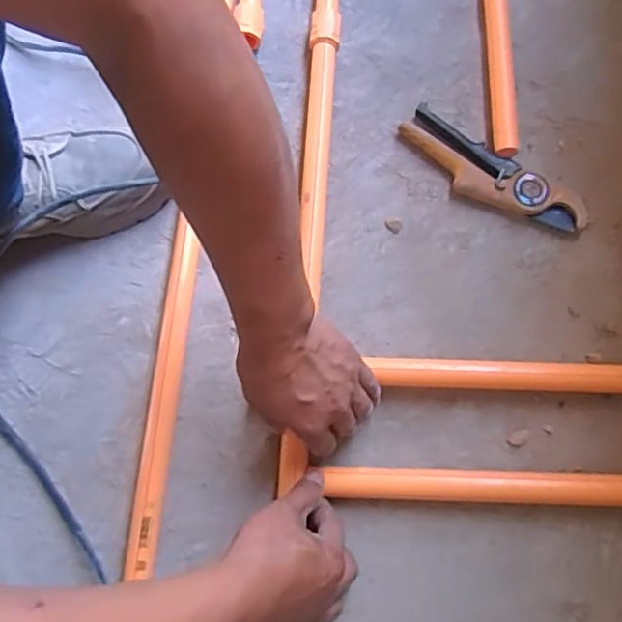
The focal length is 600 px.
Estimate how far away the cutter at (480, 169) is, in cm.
62.8
